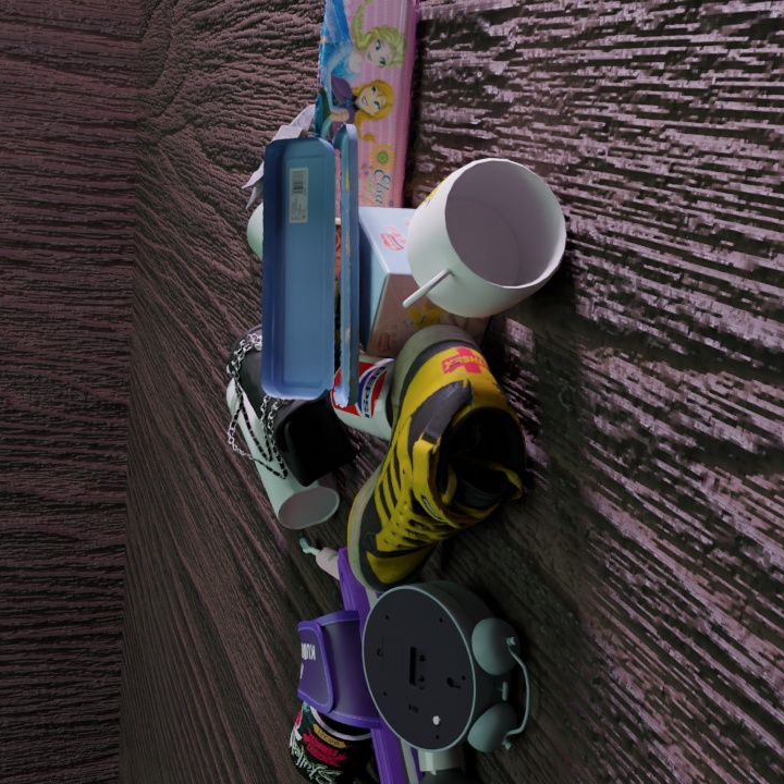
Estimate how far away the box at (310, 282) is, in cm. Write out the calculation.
Opposite edges: (310, 136), (310, 399)
Physical size across the line of sight ≈ 20.3 cm
Size in pixels = 399 - 136 = 263 px
Focal length ≈ 1000 px
Depth = focal length · physical size / size in pixels = 1000 · 20.3 / 263 = 77.2 cm
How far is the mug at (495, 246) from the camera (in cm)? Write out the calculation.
Opposite edges: (406, 237), (567, 237)
Physical size across the line of sight ≈ 10.5 cm
Size in pixels = 567 - 406 = 161 px
Depth = focal length · physical size / size in pixels = 1000 · 10.5 / 161 = 65.2 cm
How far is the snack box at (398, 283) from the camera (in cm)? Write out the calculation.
Opposite edges: (391, 207), (391, 357)
Physical size across the line of sight ≈ 11.5 cm
Size in pixels = 357 - 207 = 150 px
Depth = focal length · physical size / size in pixels = 1000 · 11.5 / 150 = 76.7 cm
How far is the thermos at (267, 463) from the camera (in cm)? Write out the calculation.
Opposite edges: (225, 391), (339, 507)
Physical size across the line of sight ≈ 18.8 cm
Size in pixels = √((339 - 225)² + (507 - 391)²) = 163 px
Depth = focal length · physical size / size in pixels = 1000 · 18.8 / 163 = 115.3 cm
